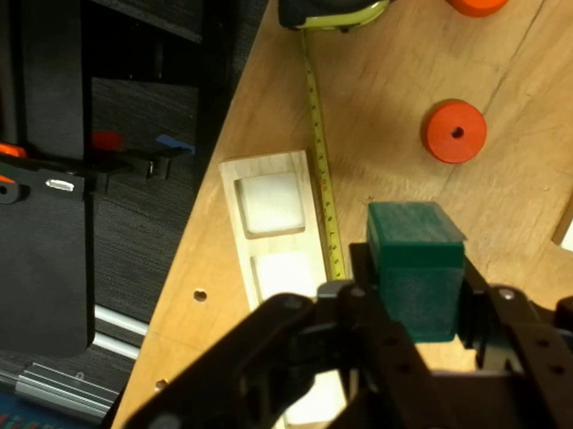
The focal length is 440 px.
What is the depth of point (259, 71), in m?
0.265
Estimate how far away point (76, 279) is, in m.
0.392
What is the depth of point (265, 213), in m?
0.285
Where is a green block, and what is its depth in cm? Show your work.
Pixel: (414, 239)
Opposite edges: (377, 272), (463, 272)
Apparent size = 463 - 377 = 86 px
Physical size ≈ 2.8 cm
Distance = focal length * physical size / apparent size = 440 * 2.8 / 86 = 14.3 cm
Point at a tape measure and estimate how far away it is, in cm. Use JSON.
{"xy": [322, 154], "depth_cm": 27.3}
